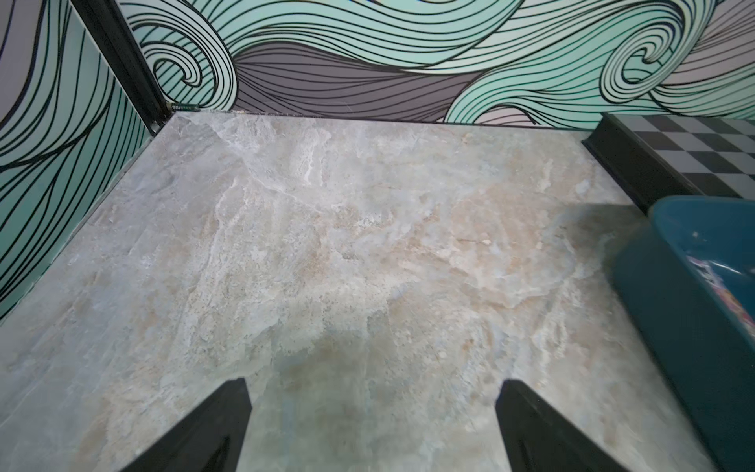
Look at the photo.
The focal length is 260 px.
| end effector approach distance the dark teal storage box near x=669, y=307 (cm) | 9 |
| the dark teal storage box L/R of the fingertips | right |
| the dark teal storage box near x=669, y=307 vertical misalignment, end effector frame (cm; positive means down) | 4 |
